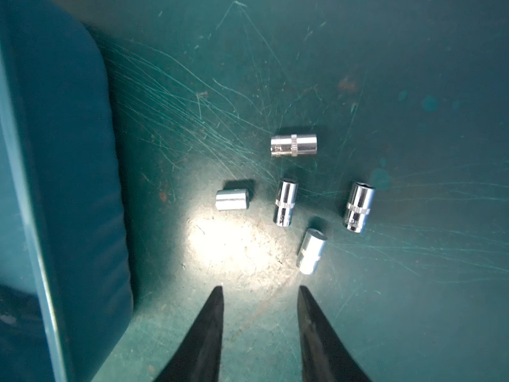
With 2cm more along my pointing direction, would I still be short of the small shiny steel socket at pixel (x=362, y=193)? yes
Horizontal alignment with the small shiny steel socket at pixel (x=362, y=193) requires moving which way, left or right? right
